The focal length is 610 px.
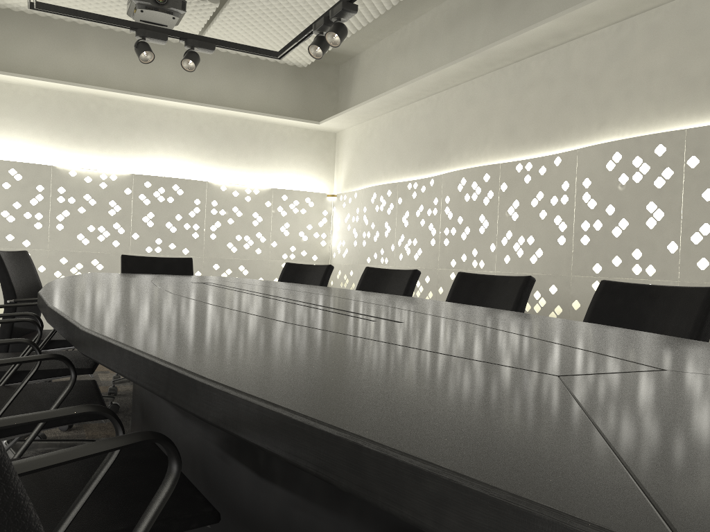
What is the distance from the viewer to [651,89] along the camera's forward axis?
2.86 m

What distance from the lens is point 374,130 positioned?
5.27m

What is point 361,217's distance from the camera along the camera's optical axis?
526 cm

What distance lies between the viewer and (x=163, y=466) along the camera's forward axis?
1.11 m

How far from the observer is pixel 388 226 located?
4.85m

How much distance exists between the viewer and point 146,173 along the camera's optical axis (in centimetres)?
518

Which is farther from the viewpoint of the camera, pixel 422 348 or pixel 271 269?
pixel 271 269

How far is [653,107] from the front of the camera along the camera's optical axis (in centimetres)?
284

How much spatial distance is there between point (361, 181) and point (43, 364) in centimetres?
373

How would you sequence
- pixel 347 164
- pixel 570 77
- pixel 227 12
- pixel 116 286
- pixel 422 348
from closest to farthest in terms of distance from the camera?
pixel 422 348 < pixel 116 286 < pixel 570 77 < pixel 227 12 < pixel 347 164

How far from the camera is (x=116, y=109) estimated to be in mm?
5054

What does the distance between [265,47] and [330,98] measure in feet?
3.39

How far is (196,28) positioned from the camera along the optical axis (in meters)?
4.64

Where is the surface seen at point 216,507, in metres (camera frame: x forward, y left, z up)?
(1.23, 0.28, -0.48)

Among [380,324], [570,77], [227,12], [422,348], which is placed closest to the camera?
[422,348]

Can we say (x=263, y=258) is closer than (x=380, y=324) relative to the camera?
No

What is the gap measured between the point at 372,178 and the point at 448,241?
4.48ft

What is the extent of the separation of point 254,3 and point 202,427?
11.7 feet

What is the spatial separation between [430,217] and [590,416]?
12.7 ft

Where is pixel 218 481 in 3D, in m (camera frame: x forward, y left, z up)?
(1.22, 0.27, -0.43)

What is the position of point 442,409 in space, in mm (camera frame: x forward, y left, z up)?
(497, -71, -116)

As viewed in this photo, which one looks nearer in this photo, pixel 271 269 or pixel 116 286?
pixel 116 286

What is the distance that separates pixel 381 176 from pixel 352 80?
115 cm
